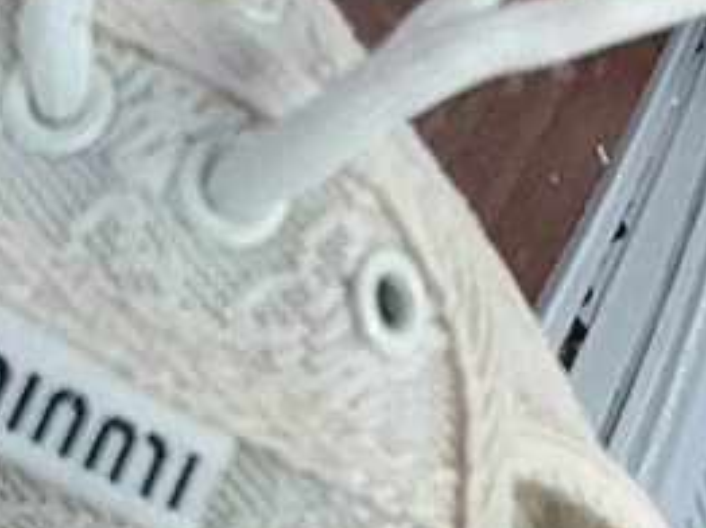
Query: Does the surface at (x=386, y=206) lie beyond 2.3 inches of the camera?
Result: Yes.
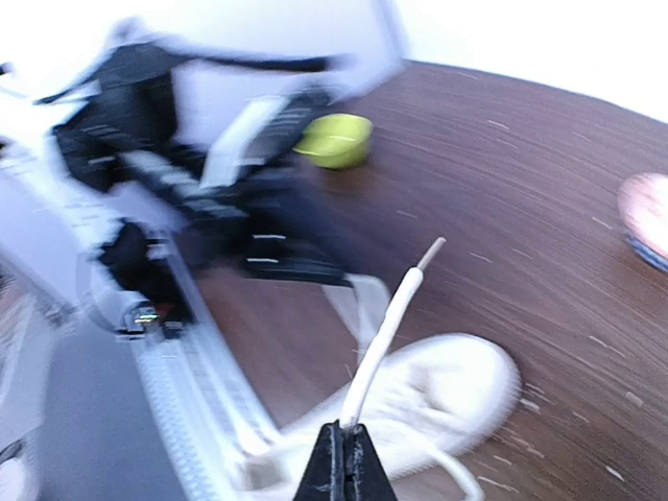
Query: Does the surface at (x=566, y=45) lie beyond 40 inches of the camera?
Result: No.
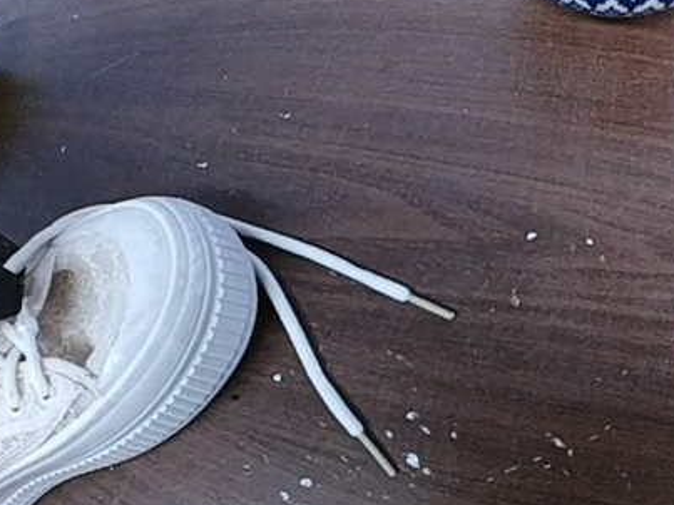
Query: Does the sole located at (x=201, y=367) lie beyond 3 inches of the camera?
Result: Yes.
